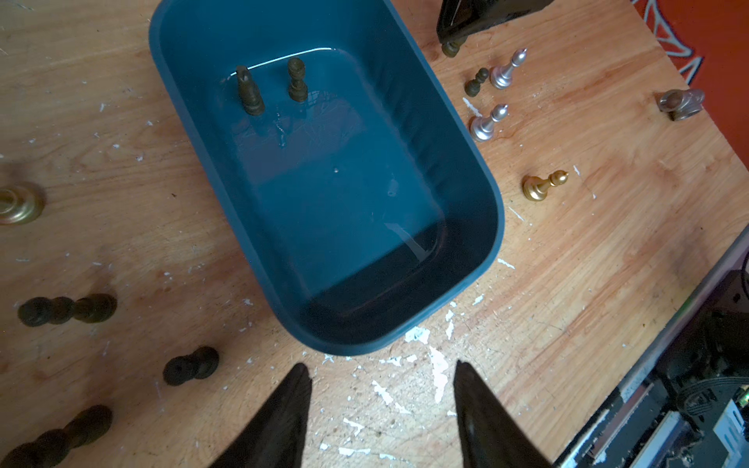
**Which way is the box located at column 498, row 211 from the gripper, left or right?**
Right.

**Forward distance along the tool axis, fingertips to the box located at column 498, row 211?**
101 mm.

